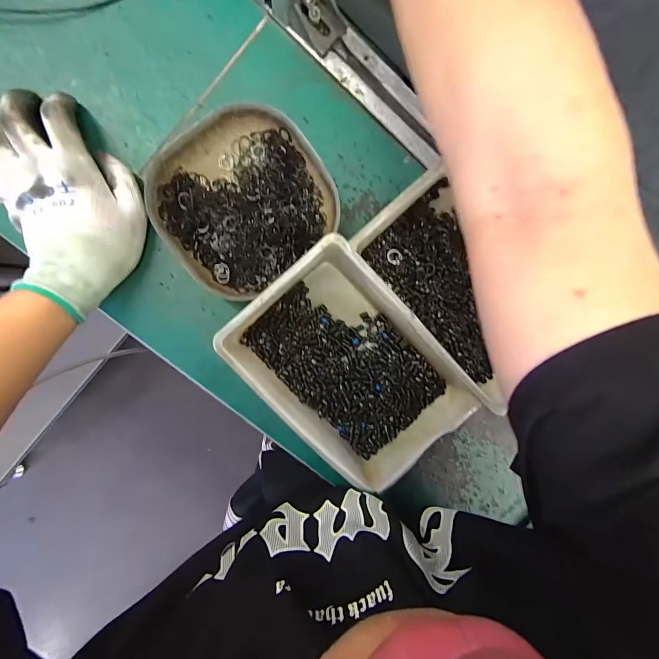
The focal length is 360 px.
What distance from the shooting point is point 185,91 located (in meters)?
0.318

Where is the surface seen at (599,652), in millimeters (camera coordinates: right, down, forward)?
(109, 130, 144)

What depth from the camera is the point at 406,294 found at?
329 millimetres

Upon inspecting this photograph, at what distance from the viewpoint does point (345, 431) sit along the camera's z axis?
355 mm

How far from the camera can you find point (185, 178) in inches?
12.42

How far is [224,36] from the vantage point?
31.4 centimetres

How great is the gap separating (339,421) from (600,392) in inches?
9.42

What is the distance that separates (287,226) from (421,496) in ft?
1.003

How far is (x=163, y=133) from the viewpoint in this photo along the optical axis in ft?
1.044

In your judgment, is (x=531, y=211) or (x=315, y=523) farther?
(x=315, y=523)

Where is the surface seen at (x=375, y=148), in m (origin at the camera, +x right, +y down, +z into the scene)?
(0.043, -0.171, 0.336)

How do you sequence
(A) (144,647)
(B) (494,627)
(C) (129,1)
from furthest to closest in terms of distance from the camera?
(C) (129,1) → (A) (144,647) → (B) (494,627)

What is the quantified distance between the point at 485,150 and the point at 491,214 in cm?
3.4

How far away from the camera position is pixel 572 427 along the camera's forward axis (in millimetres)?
160

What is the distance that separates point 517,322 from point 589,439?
61 mm

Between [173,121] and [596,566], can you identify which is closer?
[596,566]

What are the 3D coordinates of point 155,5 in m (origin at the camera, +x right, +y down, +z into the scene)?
(-0.148, -0.277, 0.304)

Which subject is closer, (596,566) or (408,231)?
(596,566)

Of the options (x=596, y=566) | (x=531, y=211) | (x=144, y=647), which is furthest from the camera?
(x=144, y=647)

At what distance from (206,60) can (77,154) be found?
0.140m

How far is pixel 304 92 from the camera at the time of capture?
0.326 meters

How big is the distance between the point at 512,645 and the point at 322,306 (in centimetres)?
28.4

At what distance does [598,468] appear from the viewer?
153 millimetres
